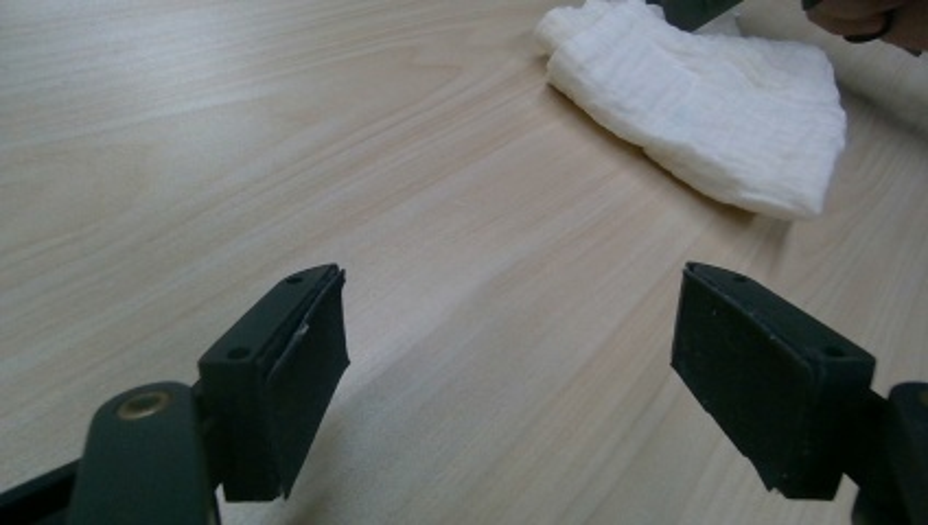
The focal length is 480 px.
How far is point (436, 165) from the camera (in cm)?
18.6
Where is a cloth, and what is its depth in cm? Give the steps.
Position in the image: (723, 101)
Endpoints: (547, 66), (843, 144)
Apparent span = √((843 − 547)² + (144 − 66)²) = 306 px
Real span ≈ 14.5 cm
Depth = focal length × real span ÷ apparent span = 480 × 14.5 ÷ 306 = 22.7 cm
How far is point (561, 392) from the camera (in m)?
0.145
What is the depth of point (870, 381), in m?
0.064
